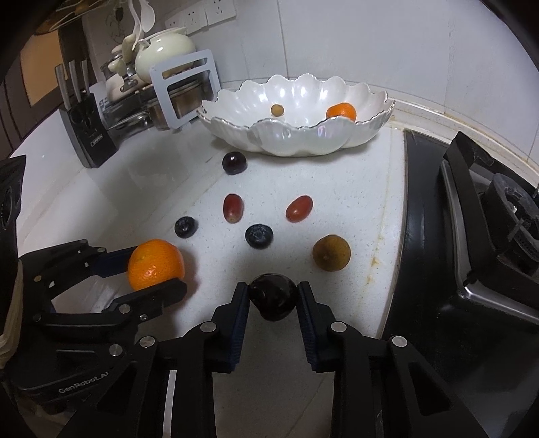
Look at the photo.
Test: the dark round fruit width greater than 1 centimetre? (Y/N)
Y.
Please tell me whether the dish rack or the dark round fruit is farther from the camera.
dish rack
